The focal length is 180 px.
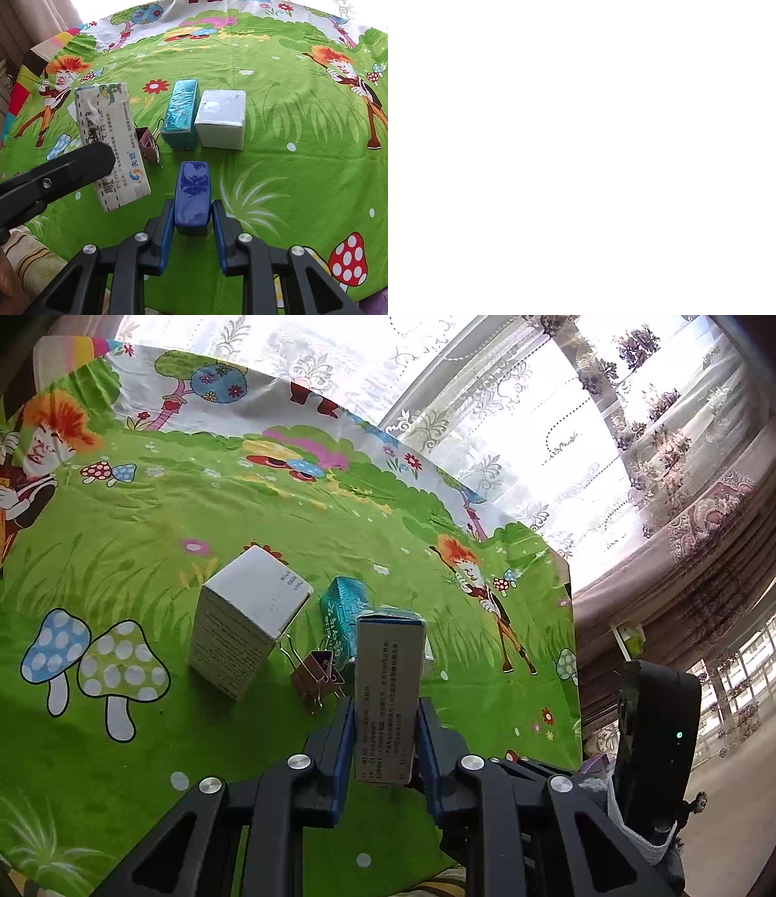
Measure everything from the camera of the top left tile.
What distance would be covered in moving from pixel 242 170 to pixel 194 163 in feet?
0.158

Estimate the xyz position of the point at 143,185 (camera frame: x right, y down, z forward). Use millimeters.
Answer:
(-30, 17, 103)

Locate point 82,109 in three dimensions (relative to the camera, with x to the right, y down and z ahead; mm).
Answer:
(-59, -26, 78)

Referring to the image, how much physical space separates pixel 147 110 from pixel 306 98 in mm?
201

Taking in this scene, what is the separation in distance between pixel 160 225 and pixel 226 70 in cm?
21.6

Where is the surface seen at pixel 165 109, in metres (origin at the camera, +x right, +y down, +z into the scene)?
(-0.034, -0.057, 0.203)

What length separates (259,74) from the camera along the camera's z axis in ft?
0.690

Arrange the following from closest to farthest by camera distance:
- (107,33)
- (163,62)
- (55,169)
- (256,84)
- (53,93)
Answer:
1. (55,169)
2. (256,84)
3. (163,62)
4. (53,93)
5. (107,33)

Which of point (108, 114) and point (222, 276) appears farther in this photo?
point (222, 276)

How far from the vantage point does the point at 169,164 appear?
0.166 metres

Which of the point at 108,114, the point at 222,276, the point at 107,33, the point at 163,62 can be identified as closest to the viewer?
the point at 108,114

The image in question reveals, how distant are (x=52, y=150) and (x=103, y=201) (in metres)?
0.213

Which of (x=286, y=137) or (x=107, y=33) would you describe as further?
(x=107, y=33)

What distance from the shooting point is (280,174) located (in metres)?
0.143

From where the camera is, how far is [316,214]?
11.9 centimetres

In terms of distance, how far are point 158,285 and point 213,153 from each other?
5.08 inches

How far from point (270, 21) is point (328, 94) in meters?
0.266

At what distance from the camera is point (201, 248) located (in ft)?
0.414

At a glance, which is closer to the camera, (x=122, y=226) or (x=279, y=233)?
(x=279, y=233)

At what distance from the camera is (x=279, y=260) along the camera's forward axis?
64 mm

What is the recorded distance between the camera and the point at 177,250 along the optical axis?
128 millimetres

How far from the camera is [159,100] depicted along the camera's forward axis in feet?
0.699

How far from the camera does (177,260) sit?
0.407ft
